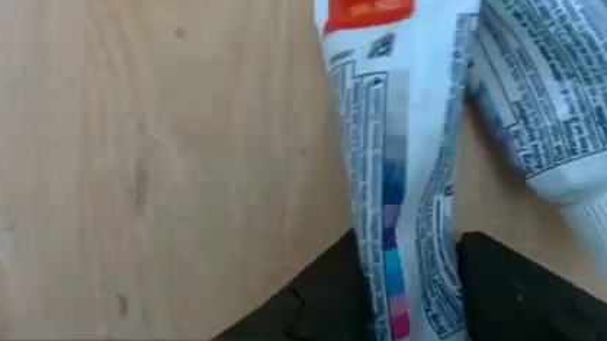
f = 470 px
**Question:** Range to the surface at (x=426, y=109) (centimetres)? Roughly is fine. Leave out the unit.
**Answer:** 8

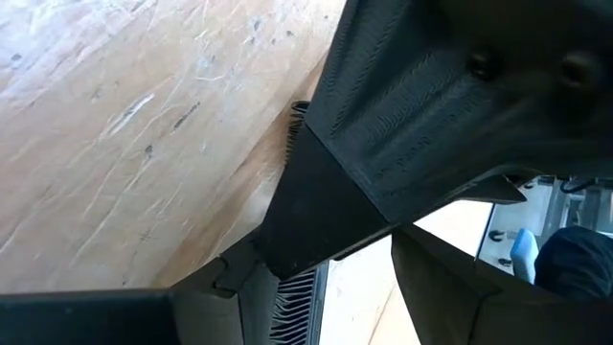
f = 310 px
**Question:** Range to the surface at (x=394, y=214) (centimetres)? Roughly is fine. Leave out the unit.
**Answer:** 7

